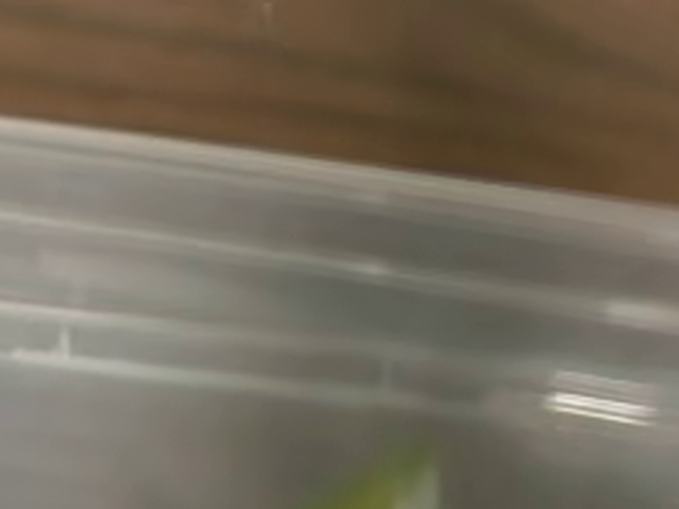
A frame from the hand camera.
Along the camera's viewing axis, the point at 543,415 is 22.4 centimeters out.
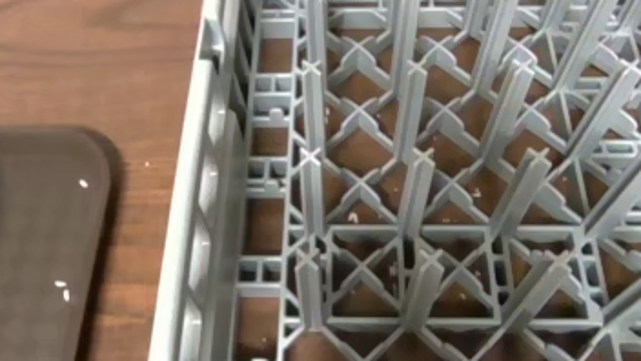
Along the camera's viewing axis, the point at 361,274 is 31.9 centimeters out.
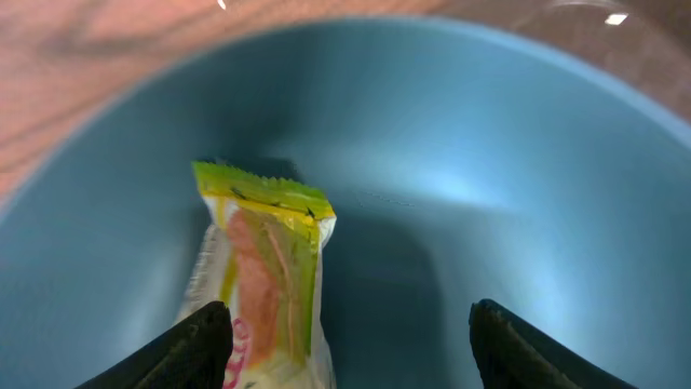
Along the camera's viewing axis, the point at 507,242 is 11.3 centimeters out.
